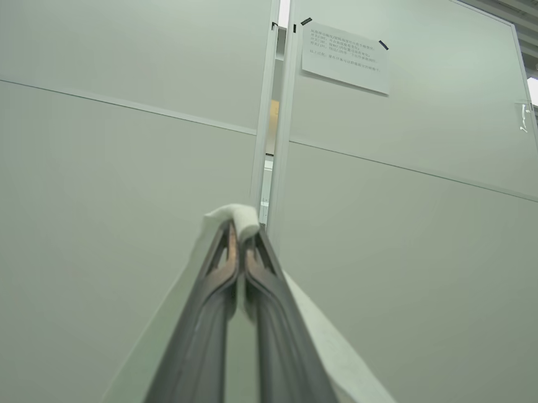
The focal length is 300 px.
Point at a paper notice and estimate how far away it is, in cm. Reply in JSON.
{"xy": [345, 59], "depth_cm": 90.6}
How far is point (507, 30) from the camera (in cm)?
103.2
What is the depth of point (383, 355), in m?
0.723
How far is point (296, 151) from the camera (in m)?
0.809
